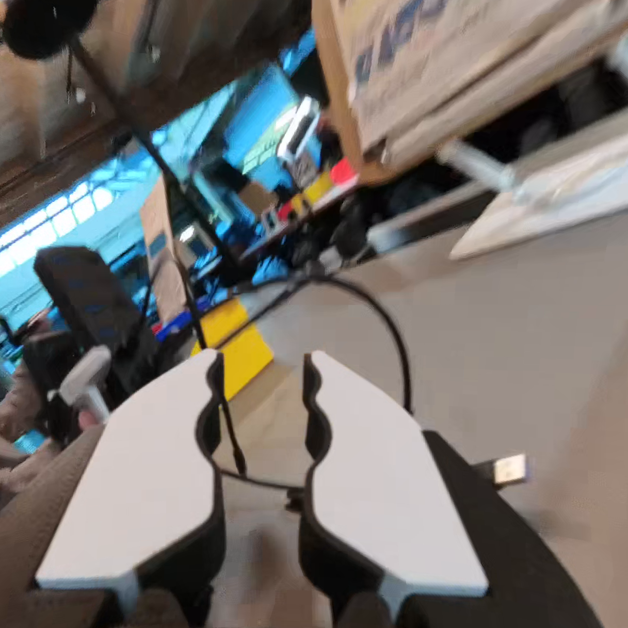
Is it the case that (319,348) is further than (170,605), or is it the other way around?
(319,348)

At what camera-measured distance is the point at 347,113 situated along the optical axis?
51.9 centimetres

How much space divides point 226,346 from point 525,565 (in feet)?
1.731

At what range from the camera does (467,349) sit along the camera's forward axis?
13.54 inches

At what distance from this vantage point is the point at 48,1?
155.7cm

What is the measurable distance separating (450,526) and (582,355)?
0.775 feet

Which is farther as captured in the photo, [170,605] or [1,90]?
[1,90]

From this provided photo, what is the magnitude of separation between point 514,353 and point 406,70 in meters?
0.291

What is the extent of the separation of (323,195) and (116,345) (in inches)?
113.90

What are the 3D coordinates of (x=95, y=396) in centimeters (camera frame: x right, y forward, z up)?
(-14.1, 24.6, -5.3)

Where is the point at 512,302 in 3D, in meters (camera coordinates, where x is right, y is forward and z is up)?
(0.158, 0.366, 0.004)

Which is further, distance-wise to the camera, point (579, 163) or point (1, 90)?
point (1, 90)

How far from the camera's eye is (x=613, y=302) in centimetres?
29.6

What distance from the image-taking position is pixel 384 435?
0.093 m

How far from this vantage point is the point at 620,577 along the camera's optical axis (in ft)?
0.503

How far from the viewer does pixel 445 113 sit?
411mm

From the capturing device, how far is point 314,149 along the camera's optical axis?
3.773 meters

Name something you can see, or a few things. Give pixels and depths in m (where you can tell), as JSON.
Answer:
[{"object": "silver USB plug", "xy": [512, 470], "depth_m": 0.195}, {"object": "thin black cable", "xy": [384, 314]}, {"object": "hub", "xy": [86, 306], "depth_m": 0.281}]
